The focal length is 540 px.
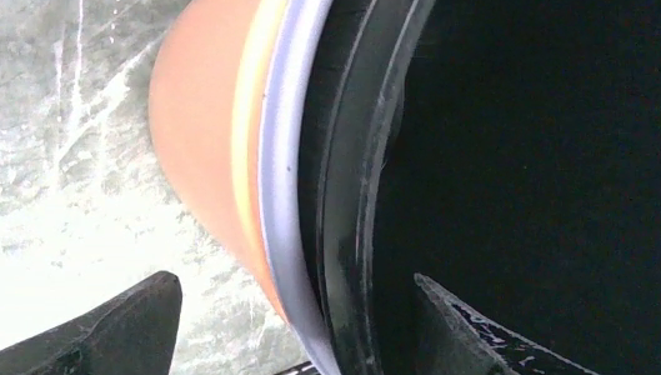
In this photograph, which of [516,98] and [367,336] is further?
[516,98]

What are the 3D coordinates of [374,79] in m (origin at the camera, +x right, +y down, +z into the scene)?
(0.009, -0.022, 0.115)

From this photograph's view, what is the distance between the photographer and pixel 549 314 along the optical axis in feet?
0.816

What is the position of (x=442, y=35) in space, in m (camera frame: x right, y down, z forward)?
(0.059, -0.080, 0.291)

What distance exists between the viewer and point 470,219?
0.903 feet

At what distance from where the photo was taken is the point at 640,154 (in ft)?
0.855

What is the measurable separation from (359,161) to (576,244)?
188 millimetres

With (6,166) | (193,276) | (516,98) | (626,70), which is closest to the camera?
(626,70)

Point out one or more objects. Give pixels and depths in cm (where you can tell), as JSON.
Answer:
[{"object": "black container", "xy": [597, 141], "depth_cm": 26.6}, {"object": "orange container", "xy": [210, 129]}]

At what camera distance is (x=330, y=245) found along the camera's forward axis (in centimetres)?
12.3

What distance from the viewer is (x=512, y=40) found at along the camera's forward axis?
0.272 metres

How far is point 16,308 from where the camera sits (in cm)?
36.1

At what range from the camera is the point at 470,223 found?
27.4 cm

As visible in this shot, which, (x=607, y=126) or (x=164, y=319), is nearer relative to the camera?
(x=164, y=319)

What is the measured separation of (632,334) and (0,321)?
382 millimetres

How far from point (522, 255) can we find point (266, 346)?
0.276 metres

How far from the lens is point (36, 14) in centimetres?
35.7
